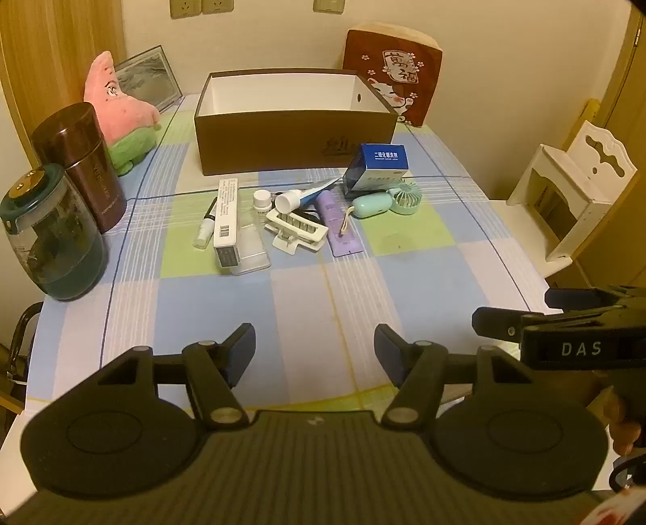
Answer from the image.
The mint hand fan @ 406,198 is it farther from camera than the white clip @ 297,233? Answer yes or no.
yes
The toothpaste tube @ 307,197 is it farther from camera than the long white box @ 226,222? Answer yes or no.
yes
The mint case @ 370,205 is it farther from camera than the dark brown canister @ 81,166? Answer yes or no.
yes
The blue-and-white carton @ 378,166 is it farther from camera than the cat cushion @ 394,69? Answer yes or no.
no
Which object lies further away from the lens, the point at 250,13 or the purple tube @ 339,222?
point at 250,13
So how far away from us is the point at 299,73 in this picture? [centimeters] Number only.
58.9
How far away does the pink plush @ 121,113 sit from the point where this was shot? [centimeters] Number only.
40.9
